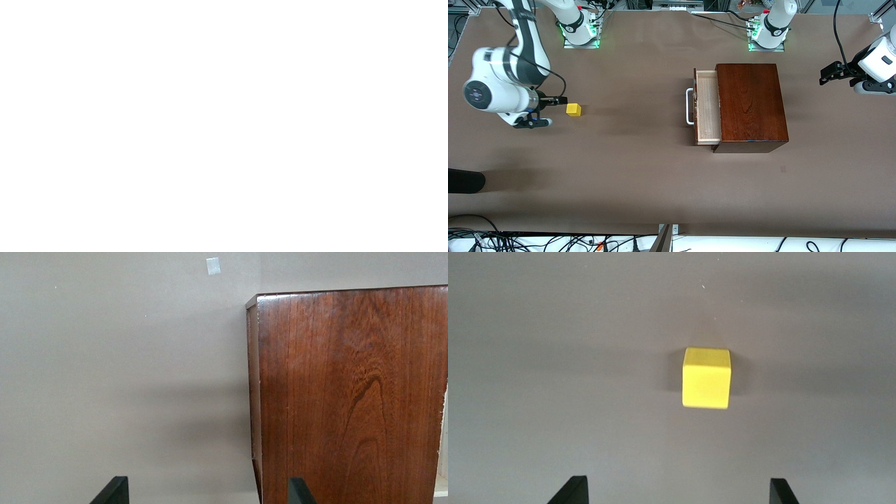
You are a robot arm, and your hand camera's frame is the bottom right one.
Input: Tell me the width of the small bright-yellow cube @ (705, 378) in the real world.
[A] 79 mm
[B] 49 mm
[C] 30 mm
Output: B
